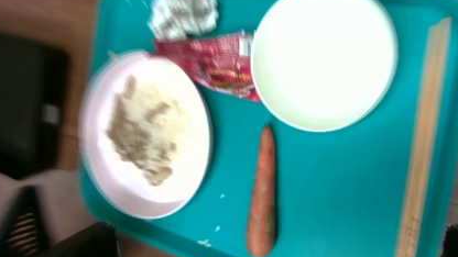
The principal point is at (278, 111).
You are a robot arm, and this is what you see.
1. What translation vector, in cm, points from the camera to the carrot? Axes: x right, y down, z forward.
-1.6, 11.8, 34.0
